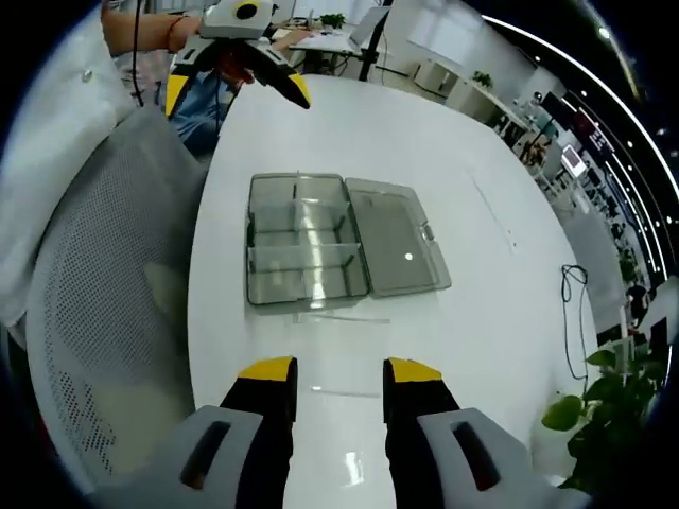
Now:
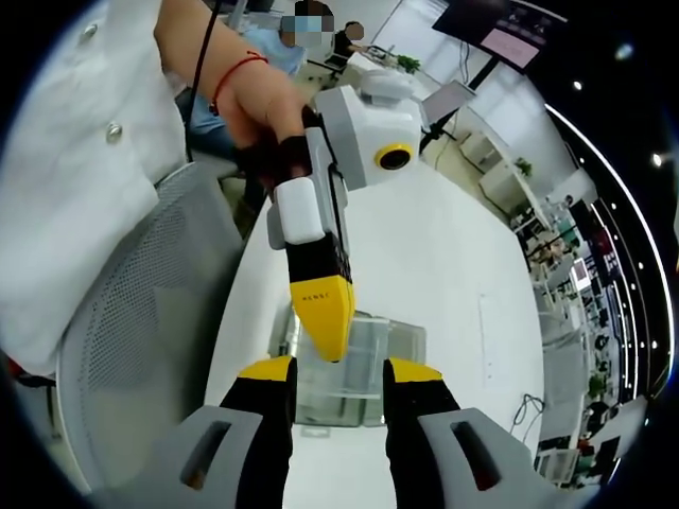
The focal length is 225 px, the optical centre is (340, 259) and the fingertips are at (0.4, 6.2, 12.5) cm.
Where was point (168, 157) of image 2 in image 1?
[123, 100]
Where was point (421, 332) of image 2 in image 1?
[411, 193]
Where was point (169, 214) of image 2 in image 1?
[129, 146]
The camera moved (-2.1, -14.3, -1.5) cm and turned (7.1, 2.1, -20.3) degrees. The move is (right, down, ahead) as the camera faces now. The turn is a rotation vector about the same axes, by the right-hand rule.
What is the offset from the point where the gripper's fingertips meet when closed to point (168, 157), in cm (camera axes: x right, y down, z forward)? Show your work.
Match in image 1: (123, 100)
Lens distortion: too large to triangulate
Estimated depth ≈ 14.7 cm
Right of the camera ≈ -16.0 cm
Down from the camera ≈ -9.5 cm
Offset = (right, down, depth) − fingertips = (-16.0, -9.5, 14.7) − (0.4, 6.2, 12.5) = (-16.4, -15.7, 2.2) cm
Is that point where the fingertips would close? no
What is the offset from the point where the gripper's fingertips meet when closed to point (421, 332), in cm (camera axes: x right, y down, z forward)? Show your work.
Match in image 1: (411, 193)
Lens distortion: too large to triangulate
Estimated depth ≈ 34.6 cm
Right of the camera ≈ 13.7 cm
Down from the camera ≈ 12.2 cm
Offset = (right, down, depth) − fingertips = (13.7, 12.2, 34.6) − (0.4, 6.2, 12.5) = (13.3, 6.0, 22.1) cm
Is that point where the fingertips would close? no
